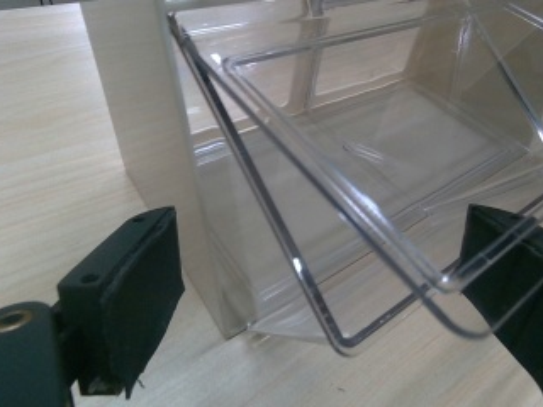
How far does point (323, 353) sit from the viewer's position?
0.162 meters

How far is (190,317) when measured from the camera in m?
0.168

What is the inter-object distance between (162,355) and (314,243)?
0.094m

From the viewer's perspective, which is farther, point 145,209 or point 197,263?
point 145,209

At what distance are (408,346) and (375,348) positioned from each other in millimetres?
16

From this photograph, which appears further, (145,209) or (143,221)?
(145,209)

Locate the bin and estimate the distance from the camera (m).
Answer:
(380,144), 0.263 m

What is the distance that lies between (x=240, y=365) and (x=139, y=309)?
9.4 cm

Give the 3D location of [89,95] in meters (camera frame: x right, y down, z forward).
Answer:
(-0.134, -0.079, 0.273)

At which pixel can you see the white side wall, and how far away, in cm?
(133, 102), 14.4 cm

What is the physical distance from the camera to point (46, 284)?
173mm

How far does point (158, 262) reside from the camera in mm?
84

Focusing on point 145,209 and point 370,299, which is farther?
point 145,209

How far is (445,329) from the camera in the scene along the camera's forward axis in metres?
0.174

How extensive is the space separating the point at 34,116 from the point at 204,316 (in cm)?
18.8

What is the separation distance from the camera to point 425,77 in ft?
1.023

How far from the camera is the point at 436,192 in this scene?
9.45 inches

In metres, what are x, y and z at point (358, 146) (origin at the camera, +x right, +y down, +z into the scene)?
(0.062, -0.040, 0.260)

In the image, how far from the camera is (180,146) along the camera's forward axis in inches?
4.60
